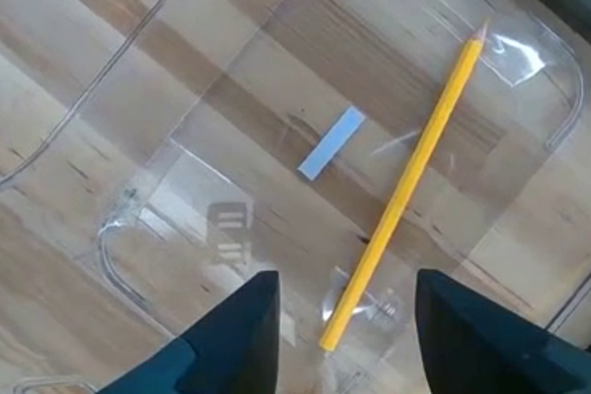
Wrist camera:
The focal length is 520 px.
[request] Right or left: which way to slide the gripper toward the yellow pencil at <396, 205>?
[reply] right
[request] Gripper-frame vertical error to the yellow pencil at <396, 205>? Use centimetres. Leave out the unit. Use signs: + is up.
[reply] -3.4
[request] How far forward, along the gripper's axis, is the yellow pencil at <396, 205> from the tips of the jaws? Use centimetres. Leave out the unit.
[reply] 14.2
